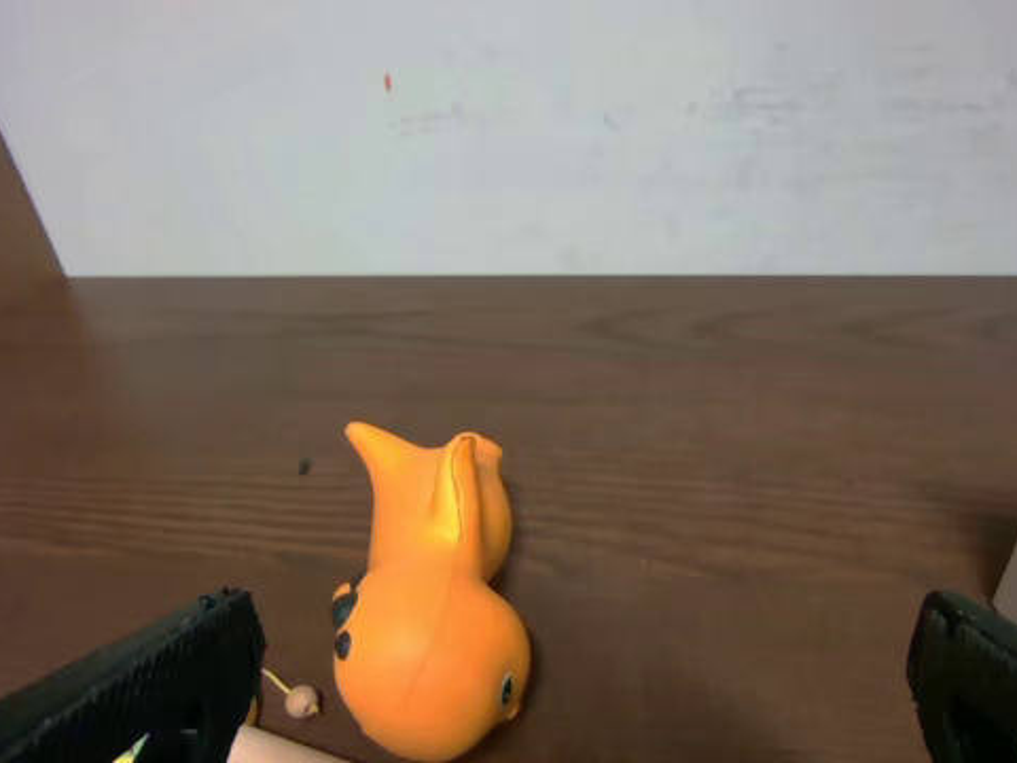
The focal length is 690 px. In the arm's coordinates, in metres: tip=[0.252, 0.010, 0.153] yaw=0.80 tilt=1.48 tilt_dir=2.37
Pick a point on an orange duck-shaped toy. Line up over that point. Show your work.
Orange duck-shaped toy: pixel (431, 636)
Going straight down, the gripper lands: below the image
Offset right in the image ≈ -0.048 m
Offset up in the image ≈ 0.083 m
Image right, in the arm's axes = (cos(yaw), sin(yaw)) = (cos(0.80), sin(0.80)) = (0.697, 0.717)
Image up, in the arm's axes = (-sin(yaw), cos(yaw)) = (-0.717, 0.697)
Move = offset right * image right + offset up * image up = -0.048 * (0.697, 0.717) + 0.083 * (-0.717, 0.697) = (-0.093, 0.023) m
Goal = tip + move = (0.252, 0.010) + (-0.093, 0.023) = (0.159, 0.033) m
Distance to move = sqrt((-0.093)^2 + 0.023^2) = 0.096 m
Lined up before the move (within 0.02 m)? 0.096 >= 0.02, so no
